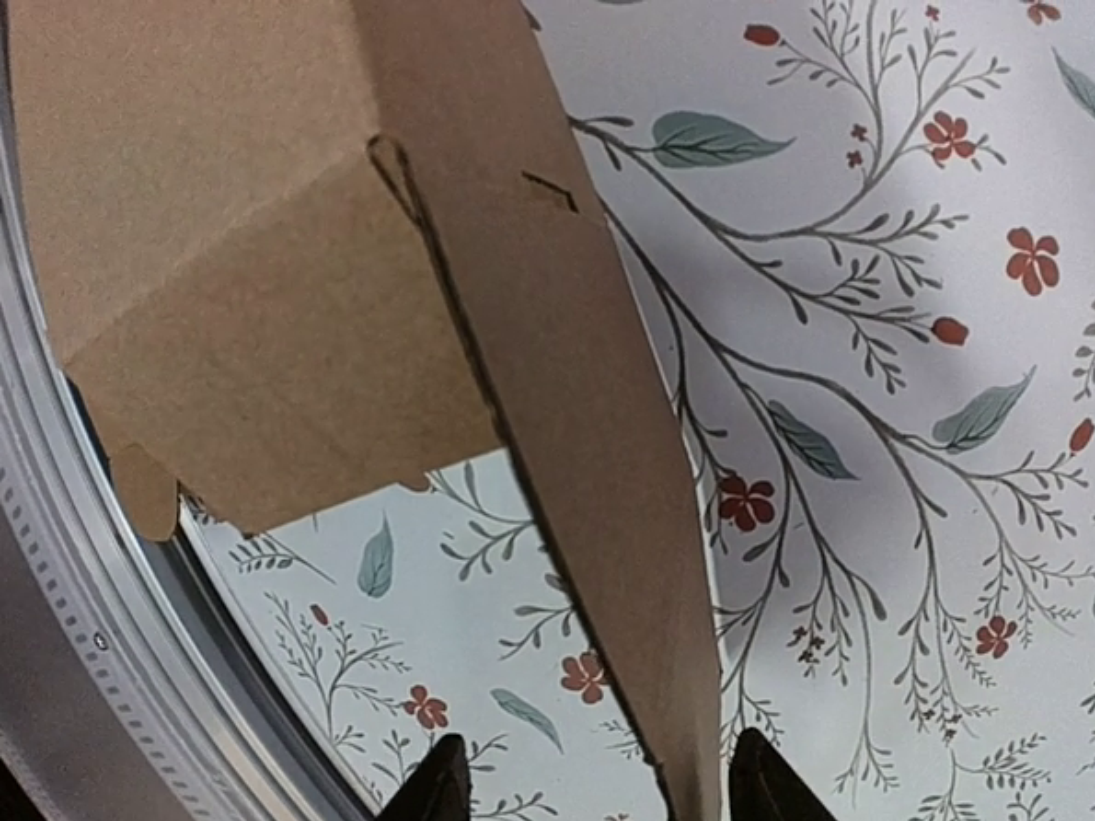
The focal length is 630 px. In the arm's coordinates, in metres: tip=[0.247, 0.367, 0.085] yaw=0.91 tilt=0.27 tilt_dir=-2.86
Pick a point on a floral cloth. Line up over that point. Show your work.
Floral cloth: at (889, 210)
Going straight down, the gripper lands at: (658, 561)
Gap right in the image ≈ 0.053 m
Gap up in the image ≈ 0.091 m
Image right, in the arm's axes = (cos(yaw), sin(yaw)) = (cos(0.91), sin(0.91)) = (0.614, 0.790)
Image up, in the arm's axes = (-sin(yaw), cos(yaw)) = (-0.790, 0.614)
Move = gap right × image right + gap up × image up = 0.053 × (0.614, 0.790) + 0.091 × (-0.790, 0.614) = (-0.039, 0.098) m
New position = tip + move = (0.247, 0.367) + (-0.039, 0.098) = (0.208, 0.465) m
Distance to move = √((-0.039)² + 0.098²) = 0.105 m
Lined up already (within 0.02 m)? 0.105 ≥ 0.02, so no
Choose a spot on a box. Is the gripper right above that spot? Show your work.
Box: at (334, 277)
Going straight down, the gripper lands at: (658, 561)
Gap right in the image ≈ -0.021 m
Gap up in the image ≈ 0.076 m
Image right, in the arm's axes = (cos(yaw), sin(yaw)) = (cos(0.91), sin(0.91)) = (0.614, 0.790)
Image up, in the arm's axes = (-sin(yaw), cos(yaw)) = (-0.790, 0.614)
Move = gap right × image right + gap up × image up = -0.021 × (0.614, 0.790) + 0.076 × (-0.790, 0.614) = (-0.073, 0.030) m
New position = tip + move = (0.247, 0.367) + (-0.073, 0.030) = (0.174, 0.397) m
Distance to move = √((-0.073)² + 0.030²) = 0.079 m
Lined up (within 0.02 m)? 0.079 ≥ 0.02, so no
